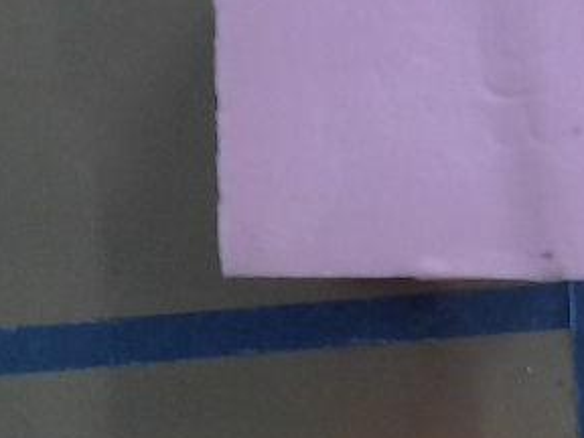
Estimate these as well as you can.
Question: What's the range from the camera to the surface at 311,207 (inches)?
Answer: 5.3 in

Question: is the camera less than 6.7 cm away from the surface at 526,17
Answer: No

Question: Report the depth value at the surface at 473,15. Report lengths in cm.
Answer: 12.9 cm

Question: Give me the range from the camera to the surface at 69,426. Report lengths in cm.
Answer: 19.8 cm

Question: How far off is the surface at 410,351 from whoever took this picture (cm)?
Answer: 19.1 cm

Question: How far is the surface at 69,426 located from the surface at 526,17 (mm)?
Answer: 125 mm

